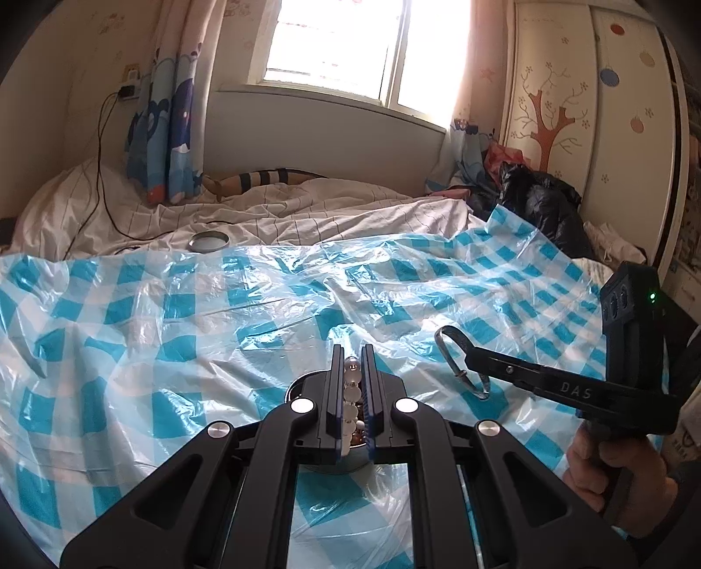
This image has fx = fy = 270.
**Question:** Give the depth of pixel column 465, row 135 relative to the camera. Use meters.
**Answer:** 1.095 meters.

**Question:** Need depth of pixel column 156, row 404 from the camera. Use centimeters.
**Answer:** Around 19.8 centimeters.

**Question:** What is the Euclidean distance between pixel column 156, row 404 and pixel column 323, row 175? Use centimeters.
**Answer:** Close to 103.3 centimeters.

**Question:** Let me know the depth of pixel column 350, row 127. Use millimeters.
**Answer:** Looks like 1002 millimeters.

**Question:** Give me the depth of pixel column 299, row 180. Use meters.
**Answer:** It's roughly 0.970 meters from the lens.

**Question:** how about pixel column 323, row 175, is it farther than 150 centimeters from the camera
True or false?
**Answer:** false

